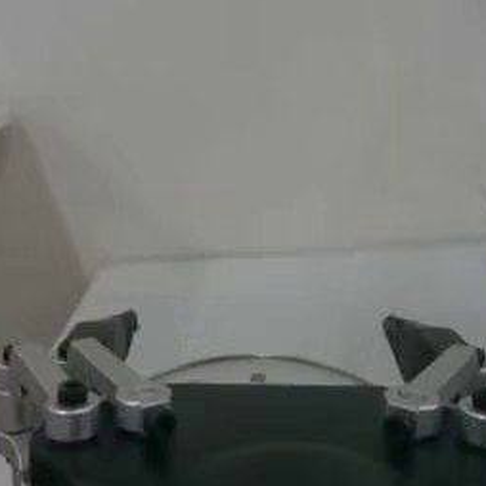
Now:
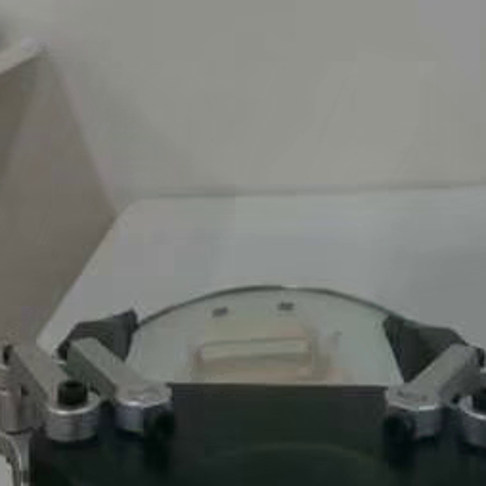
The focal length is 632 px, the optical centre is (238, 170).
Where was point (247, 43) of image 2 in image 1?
[217, 110]
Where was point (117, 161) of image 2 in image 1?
[90, 227]
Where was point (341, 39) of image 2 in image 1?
[308, 105]
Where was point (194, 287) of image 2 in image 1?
[167, 359]
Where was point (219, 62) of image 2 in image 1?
[189, 129]
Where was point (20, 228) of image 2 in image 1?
out of view
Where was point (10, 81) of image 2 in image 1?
out of view
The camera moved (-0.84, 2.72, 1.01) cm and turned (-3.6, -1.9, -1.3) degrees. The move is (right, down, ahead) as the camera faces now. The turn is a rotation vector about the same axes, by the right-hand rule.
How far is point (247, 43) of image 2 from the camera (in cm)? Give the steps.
In image 1: (217, 110)
Lens distortion: small
Corrected for the turn = (217, 110) rotated by (3.6, 1.9, 1.3) degrees = (240, 69)
Disparity in y = 69 − 43 = 26 px
Pixels from centre = 69 − 170 = -101 px
Depth = (focal length × move down − pixels from centre × move ahead) ÷ disparity = (632 × 2.72 − (-101) × 1.01) ÷ 26 = (1719.04 − (-102.01)) ÷ 26 = 1821.05 ÷ 26 = 70.0 cm
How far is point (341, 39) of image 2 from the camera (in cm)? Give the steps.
In image 1: (308, 105)
Lens distortion: small
Corrected for the turn = (308, 105) rotated by (3.6, 1.9, 1.3) degrees = (332, 66)
Disparity in y = 66 − 39 = 27 px
Pixels from centre = 66 − 170 = -104 px
Depth = (focal length × move down − pixels from centre × move ahead) ÷ disparity = (632 × 2.72 − (-104) × 1.01) ÷ 27 = (1719.04 − (-105.04)) ÷ 27 = 1824.08 ÷ 27 = 67.6 cm
